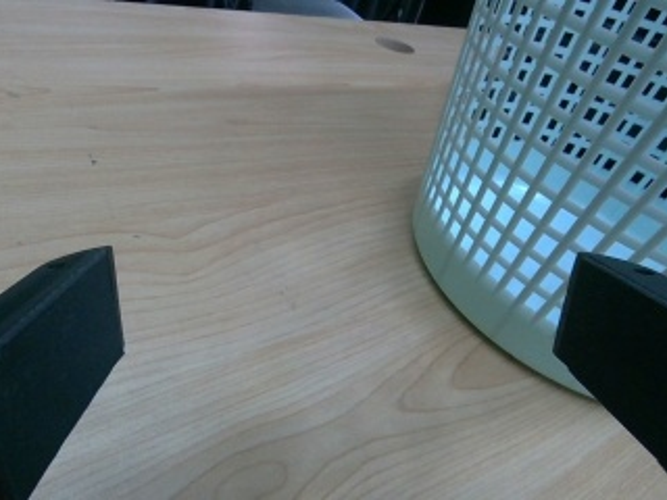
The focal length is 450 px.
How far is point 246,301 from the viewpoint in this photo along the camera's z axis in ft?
0.649

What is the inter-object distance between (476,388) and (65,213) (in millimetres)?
204

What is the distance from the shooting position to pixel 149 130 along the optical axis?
27.8cm

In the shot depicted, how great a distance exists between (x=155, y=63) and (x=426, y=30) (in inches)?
16.53

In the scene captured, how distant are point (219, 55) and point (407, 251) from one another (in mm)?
265

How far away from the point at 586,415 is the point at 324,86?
0.314 metres

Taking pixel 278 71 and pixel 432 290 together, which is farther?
pixel 278 71

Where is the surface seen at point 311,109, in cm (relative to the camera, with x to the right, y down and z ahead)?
(-1.8, -11.2, 35.9)

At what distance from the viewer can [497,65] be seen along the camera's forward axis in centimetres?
18.0

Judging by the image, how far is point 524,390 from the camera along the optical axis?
0.669 feet

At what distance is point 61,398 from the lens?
68 mm

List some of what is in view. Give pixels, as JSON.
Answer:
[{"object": "basket", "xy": [605, 155]}]

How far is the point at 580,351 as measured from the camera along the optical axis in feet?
0.296

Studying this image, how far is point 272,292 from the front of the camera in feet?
0.673

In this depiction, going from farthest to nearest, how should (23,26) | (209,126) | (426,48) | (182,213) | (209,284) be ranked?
(426,48), (23,26), (209,126), (182,213), (209,284)

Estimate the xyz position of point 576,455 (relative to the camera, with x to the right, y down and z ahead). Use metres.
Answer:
(0.096, 0.081, 0.186)

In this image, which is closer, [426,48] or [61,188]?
[61,188]

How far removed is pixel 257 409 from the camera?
0.532 ft
